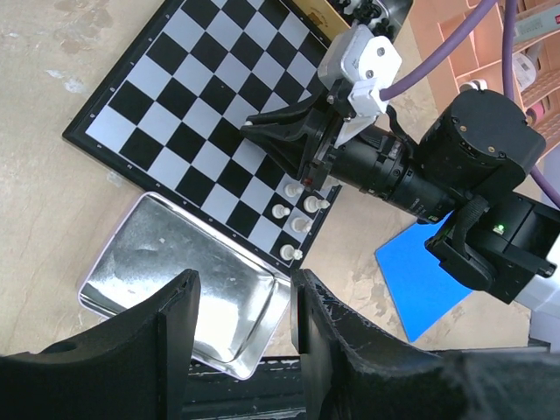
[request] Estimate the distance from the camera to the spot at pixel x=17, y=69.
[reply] approx. 0.321 m
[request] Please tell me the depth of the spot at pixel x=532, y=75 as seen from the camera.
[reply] approx. 0.661 m
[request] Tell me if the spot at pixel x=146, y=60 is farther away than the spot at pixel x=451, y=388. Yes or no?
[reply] yes
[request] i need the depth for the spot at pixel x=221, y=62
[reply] approx. 0.397 m
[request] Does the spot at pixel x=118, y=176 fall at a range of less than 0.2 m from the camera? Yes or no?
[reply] no
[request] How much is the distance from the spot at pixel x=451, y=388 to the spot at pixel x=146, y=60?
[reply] approx. 0.390 m
